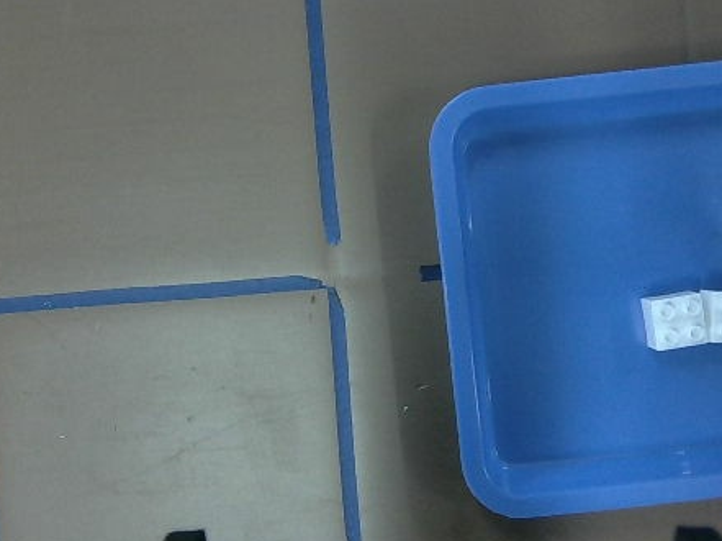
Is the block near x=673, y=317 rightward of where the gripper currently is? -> Yep
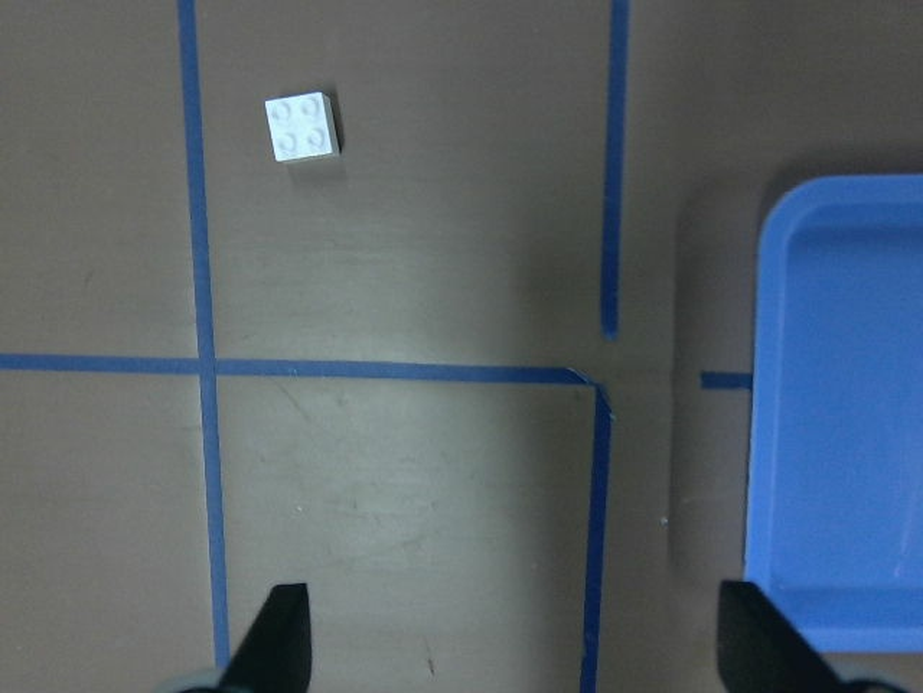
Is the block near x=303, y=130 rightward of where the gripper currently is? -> Nope
